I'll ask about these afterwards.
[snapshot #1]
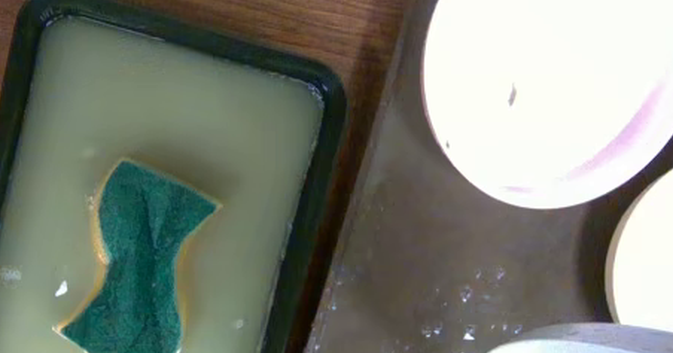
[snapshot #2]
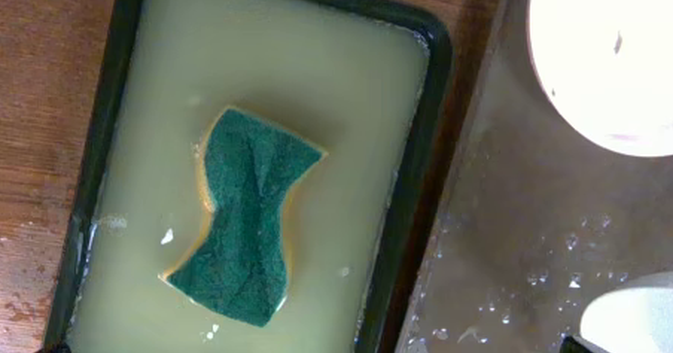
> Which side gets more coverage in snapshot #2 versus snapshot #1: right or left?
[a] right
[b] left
[b]
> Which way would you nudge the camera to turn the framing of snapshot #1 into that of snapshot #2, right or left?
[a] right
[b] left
[b]
